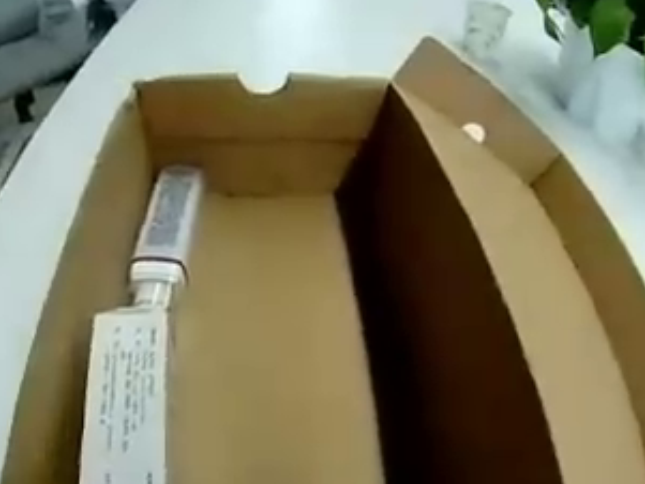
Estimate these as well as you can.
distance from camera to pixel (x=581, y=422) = 14 cm
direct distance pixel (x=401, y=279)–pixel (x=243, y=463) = 12 cm
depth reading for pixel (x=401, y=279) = 23 cm
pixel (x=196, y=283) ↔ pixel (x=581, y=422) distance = 20 cm
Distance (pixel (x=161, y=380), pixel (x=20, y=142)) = 177 cm
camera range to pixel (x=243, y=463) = 18 cm
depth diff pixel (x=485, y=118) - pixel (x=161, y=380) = 16 cm
